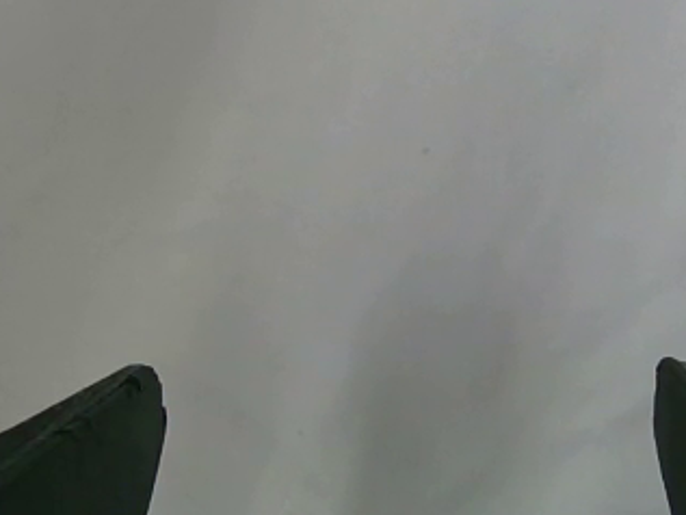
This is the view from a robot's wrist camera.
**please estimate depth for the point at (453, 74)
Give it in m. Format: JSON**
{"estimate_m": 0.225}

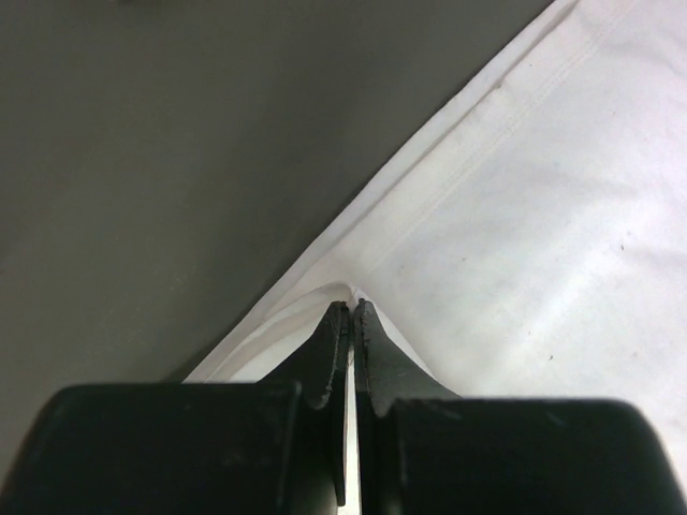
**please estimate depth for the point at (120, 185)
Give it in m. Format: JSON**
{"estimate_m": 0.158}

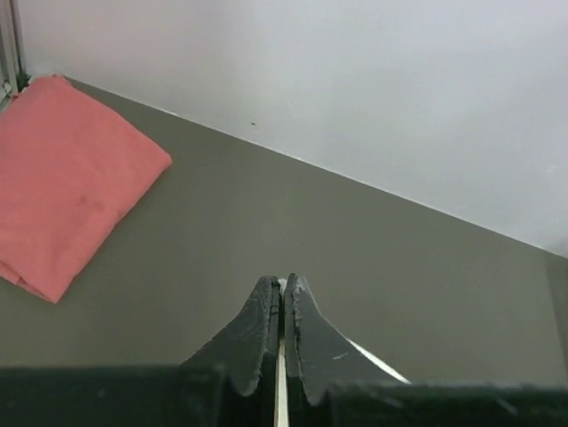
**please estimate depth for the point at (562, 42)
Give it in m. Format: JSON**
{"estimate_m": 0.528}

